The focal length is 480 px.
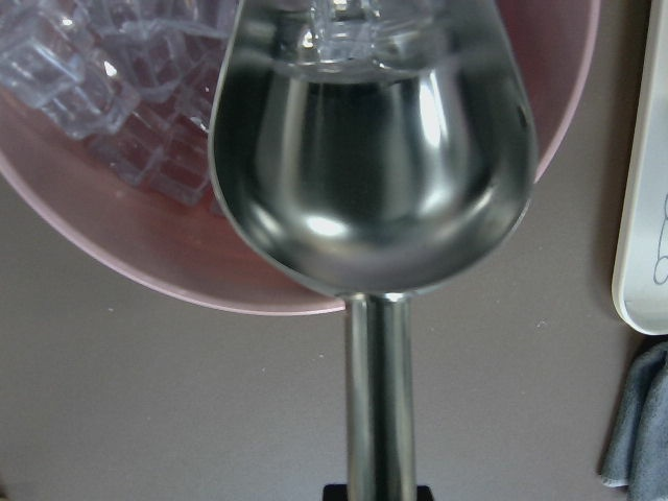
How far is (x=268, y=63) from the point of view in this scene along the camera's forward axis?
6.74 inches

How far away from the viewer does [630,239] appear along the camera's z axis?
0.922 feet

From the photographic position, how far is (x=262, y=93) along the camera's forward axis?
0.168 m

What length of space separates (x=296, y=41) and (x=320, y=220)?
6.9 cm

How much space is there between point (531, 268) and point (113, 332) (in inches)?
9.20

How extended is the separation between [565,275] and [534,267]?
0.021 m

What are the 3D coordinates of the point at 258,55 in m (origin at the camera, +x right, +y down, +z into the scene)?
(-0.027, -0.068, 0.170)

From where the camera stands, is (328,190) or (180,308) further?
(180,308)

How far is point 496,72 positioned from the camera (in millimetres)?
162

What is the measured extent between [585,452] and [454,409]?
10.6 centimetres

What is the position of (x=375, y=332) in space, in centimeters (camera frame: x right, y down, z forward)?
(0.9, 1.9, 11.2)

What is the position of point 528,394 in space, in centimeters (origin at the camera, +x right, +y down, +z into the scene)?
(12.2, 9.1, 30.4)

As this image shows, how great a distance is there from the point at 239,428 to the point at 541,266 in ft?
0.648

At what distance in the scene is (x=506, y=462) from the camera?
1.022 feet

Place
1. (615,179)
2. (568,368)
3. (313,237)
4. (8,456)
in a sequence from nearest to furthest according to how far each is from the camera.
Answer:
1. (313,237)
2. (8,456)
3. (615,179)
4. (568,368)

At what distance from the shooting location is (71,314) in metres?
0.238

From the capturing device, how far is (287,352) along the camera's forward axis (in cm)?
26.5

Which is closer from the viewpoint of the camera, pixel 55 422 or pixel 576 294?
pixel 55 422

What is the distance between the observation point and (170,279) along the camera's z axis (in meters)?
0.162

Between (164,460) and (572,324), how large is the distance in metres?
0.253

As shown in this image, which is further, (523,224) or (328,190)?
(523,224)

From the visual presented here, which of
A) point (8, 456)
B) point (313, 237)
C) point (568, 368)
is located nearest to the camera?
point (313, 237)

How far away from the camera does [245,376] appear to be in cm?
26.3
